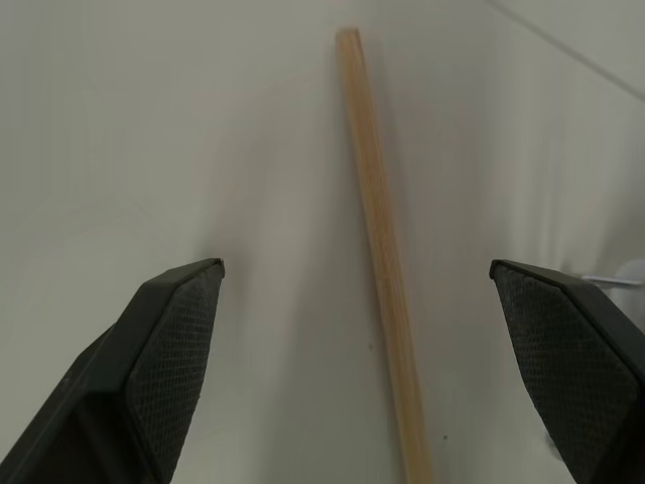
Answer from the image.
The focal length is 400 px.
- How much farther from the viewer is the spot at (381, 151) than the spot at (159, 287)? [mm]
- approximately 47 mm
- distance camera the stick located at (378, 251)
[mm]
- approximately 117 mm
- How far does the spot at (606, 406) lie from the point of view of this shot? [mm]
- approximately 60 mm
- Which is further into the scene, the spot at (586, 346) or the spot at (261, 305)?
- the spot at (261, 305)
- The spot at (327, 245) is how far from the camera? [mm]
- approximately 114 mm
- Quick sanity check: the spot at (338, 348) more than 230 mm out from the camera?
- no
